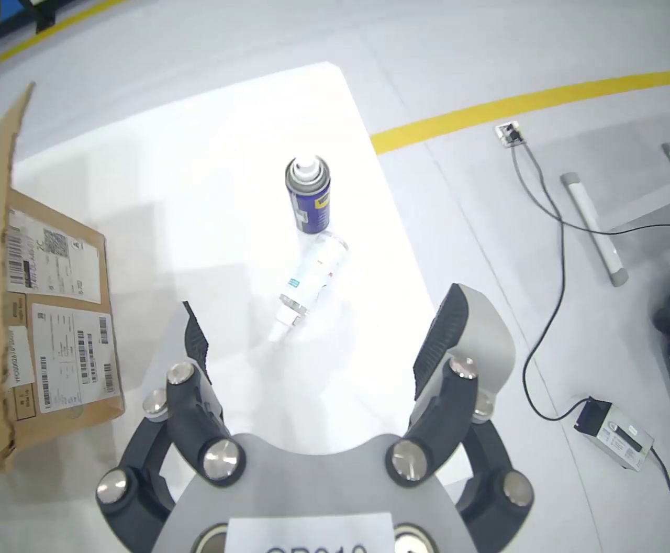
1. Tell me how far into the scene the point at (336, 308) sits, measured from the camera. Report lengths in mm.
306 millimeters.
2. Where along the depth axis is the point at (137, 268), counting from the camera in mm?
318 millimeters.
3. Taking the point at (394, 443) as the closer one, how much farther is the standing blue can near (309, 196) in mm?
180 millimeters.
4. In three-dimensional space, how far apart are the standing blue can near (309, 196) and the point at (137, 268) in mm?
246 millimeters.
